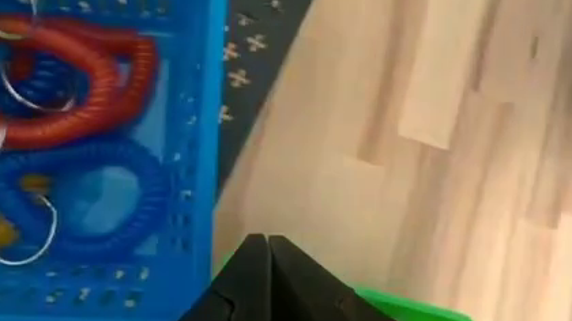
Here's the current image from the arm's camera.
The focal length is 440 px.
Going straight from the surface at (349, 70) to the surface at (323, 284) covers 11 inches.
The real-world distance between the surface at (96, 106) and the surface at (19, 52) is approximately 2 inches.
The surface at (565, 25) and the surface at (131, 208) are 14 inches apart.
